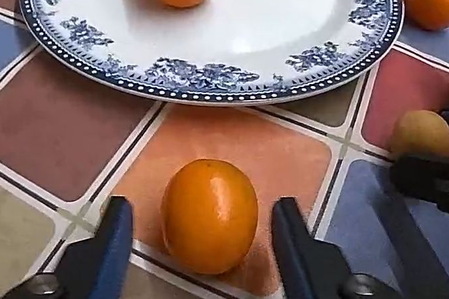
Prompt: Is the orange seen at (207, 203) narrow enough for the jaws at an opening of 5 cm? Reply YES or NO.
Response: YES.

Prompt: Hey, can you tell me whether the blue-and-white plate seen at (281, 31) is closer to the camera or farther from it than the orange seen at (207, 203)?
Response: Farther.

Prompt: To reach the blue-and-white plate seen at (281, 31), which vertical direction in the picture must the orange seen at (207, 203) travel?
Response: Up.

Prompt: The orange seen at (207, 203) is where the blue-and-white plate seen at (281, 31) has to end up. Which way does it move, left or right?
Response: Left.

